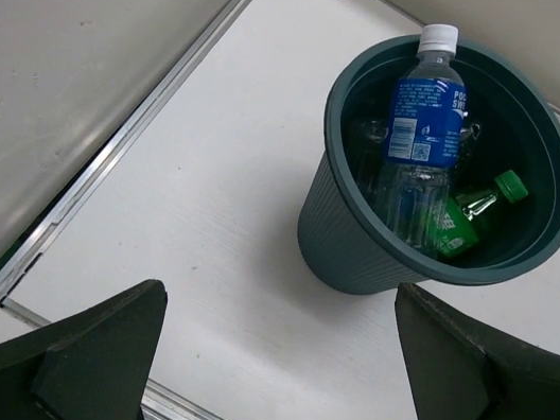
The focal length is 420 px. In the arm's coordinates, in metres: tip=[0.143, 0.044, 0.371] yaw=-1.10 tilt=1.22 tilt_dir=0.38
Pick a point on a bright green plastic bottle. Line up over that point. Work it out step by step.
Bright green plastic bottle: pixel (471, 213)
Spot straight below the gripper: (211, 353)
Gap right in the image ≈ 0.228 m
Gap up in the image ≈ 0.125 m
Image right, in the arm's axes = (cos(yaw), sin(yaw)) = (cos(-1.10), sin(-1.10)) = (0.454, -0.891)
Image up, in the arm's axes = (-sin(yaw), cos(yaw)) = (0.891, 0.454)
Move = gap right · image right + gap up · image up = 0.228 · (0.454, -0.891) + 0.125 · (0.891, 0.454) = (0.215, -0.146) m
Target = tip + move = (0.143, 0.044) + (0.215, -0.146) = (0.358, -0.102) m
Distance to move = √(0.215² + (-0.146)²) = 0.260 m
Lined up to begin with (within 0.02 m)? 0.260 ≥ 0.02, so no
